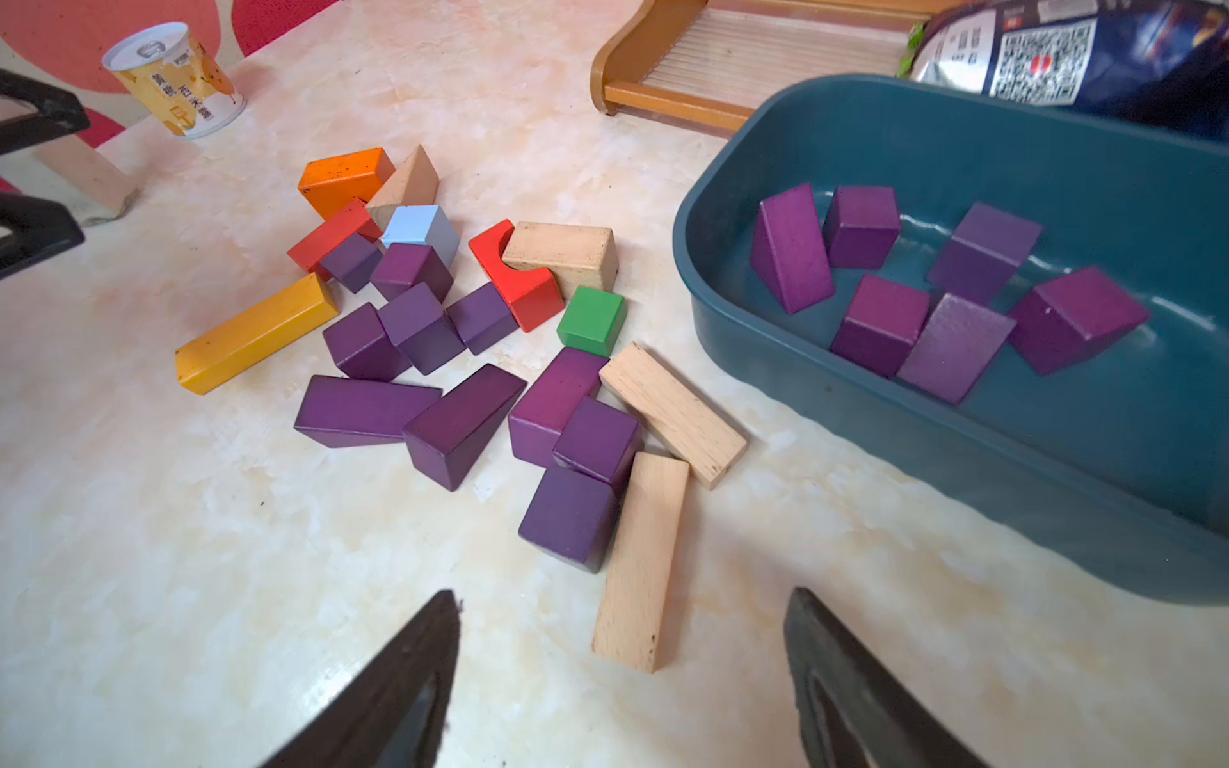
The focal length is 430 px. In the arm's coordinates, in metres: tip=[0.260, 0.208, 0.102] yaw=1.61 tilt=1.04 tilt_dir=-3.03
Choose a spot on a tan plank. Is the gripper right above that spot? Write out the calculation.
Tan plank: at (642, 555)
Going straight down, the gripper lands at: (645, 636)
Gap right in the picture ≈ 0.000 m
Gap up in the picture ≈ 0.026 m
Picture right, in the arm's axes = (cos(yaw), sin(yaw)) = (cos(1.61), sin(1.61)) = (-0.039, 0.999)
Picture up, in the arm's axes = (-sin(yaw), cos(yaw)) = (-0.999, -0.039)
Move = gap right × picture right + gap up × picture up = 0.000 × (-0.039, 0.999) + 0.026 × (-0.999, -0.039) = (-0.026, -0.001) m
Goal = tip + move = (0.260, 0.208) + (-0.026, -0.001) = (0.234, 0.207) m
Distance to move = √((-0.026)² + (-0.001)²) = 0.026 m
Lined up (within 0.02 m)? 0.026 ≥ 0.02, so no
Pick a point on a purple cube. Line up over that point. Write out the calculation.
Purple cube: at (1077, 313)
Going straight down, the gripper lands at: (645, 636)
Gap right in the picture ≈ 0.186 m
Gap up in the picture ≈ 0.108 m
Picture right, in the arm's axes = (cos(yaw), sin(yaw)) = (cos(1.61), sin(1.61)) = (-0.039, 0.999)
Picture up, in the arm's axes = (-sin(yaw), cos(yaw)) = (-0.999, -0.039)
Move = gap right × picture right + gap up × picture up = 0.186 × (-0.039, 0.999) + 0.108 × (-0.999, -0.039) = (-0.115, 0.182) m
Goal = tip + move = (0.260, 0.208) + (-0.115, 0.182) = (0.145, 0.390) m
Distance to move = √((-0.115)² + 0.182²) = 0.215 m
Lined up already (within 0.02 m)? 0.215 ≥ 0.02, so no
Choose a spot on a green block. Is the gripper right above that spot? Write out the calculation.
Green block: at (595, 313)
Going straight down, the gripper lands at: (645, 636)
Gap right in the picture ≈ -0.022 m
Gap up in the picture ≈ 0.142 m
Picture right, in the arm's axes = (cos(yaw), sin(yaw)) = (cos(1.61), sin(1.61)) = (-0.039, 0.999)
Picture up, in the arm's axes = (-sin(yaw), cos(yaw)) = (-0.999, -0.039)
Move = gap right × picture right + gap up × picture up = -0.022 × (-0.039, 0.999) + 0.142 × (-0.999, -0.039) = (-0.141, -0.028) m
Goal = tip + move = (0.260, 0.208) + (-0.141, -0.028) = (0.119, 0.180) m
Distance to move = √((-0.141)² + (-0.028)²) = 0.144 m
Lined up (within 0.02 m)? 0.144 ≥ 0.02, so no
